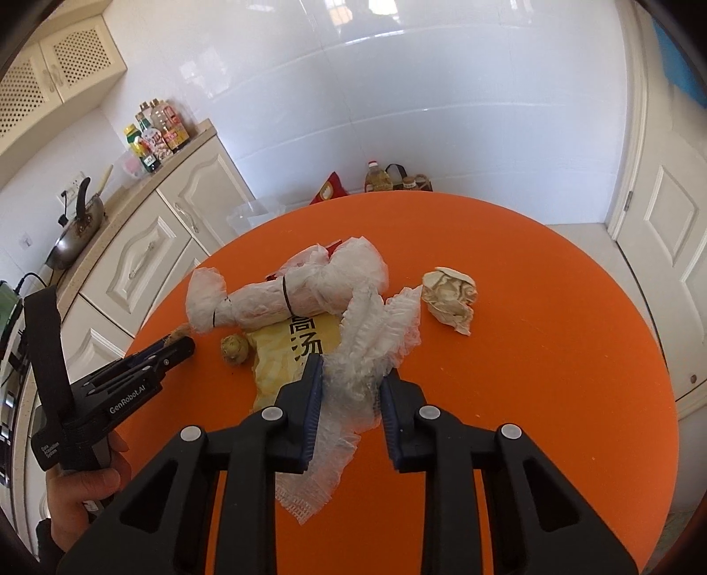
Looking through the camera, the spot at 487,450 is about 0.061 metres away.
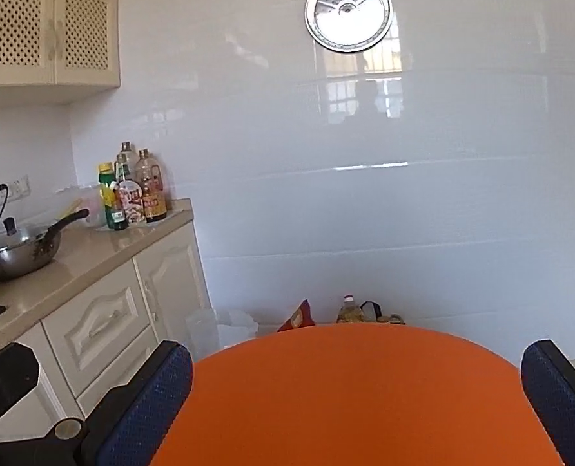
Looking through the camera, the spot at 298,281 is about 1.453 metres away.
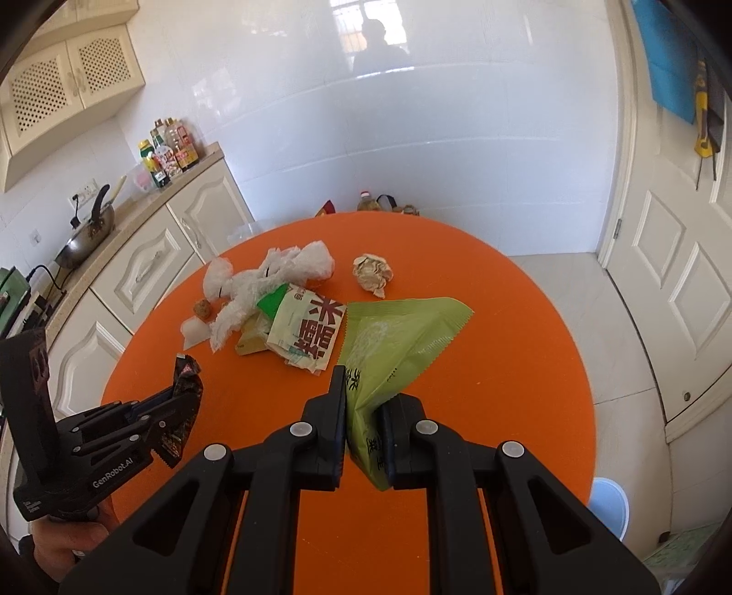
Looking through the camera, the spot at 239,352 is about 0.252 metres away.
